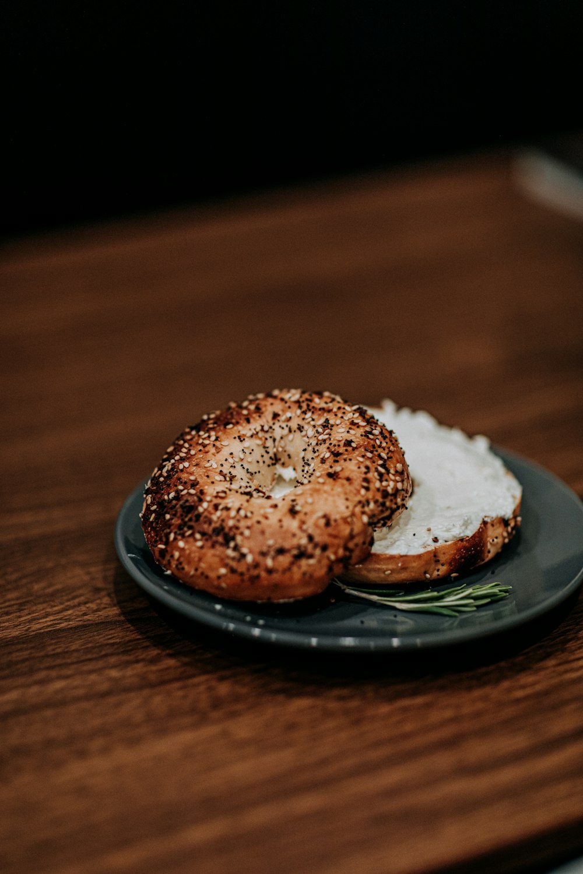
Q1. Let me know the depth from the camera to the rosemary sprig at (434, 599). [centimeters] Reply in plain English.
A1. Along the camera's viewing axis, the rosemary sprig at (434, 599) is 51.6cm out.

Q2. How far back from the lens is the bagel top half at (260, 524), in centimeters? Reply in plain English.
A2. From the lens, the bagel top half at (260, 524) is about 50.3cm away.

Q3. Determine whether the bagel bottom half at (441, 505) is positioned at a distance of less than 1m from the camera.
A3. Yes

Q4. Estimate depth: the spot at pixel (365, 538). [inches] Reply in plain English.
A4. Relative to the camera, the spot at pixel (365, 538) sits at a depth of 20.0in.

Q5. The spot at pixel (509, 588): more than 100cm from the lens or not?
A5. No

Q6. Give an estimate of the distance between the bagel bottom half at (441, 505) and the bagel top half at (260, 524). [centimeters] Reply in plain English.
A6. The straight-line distance between the bagel bottom half at (441, 505) and the bagel top half at (260, 524) is 9.2cm.

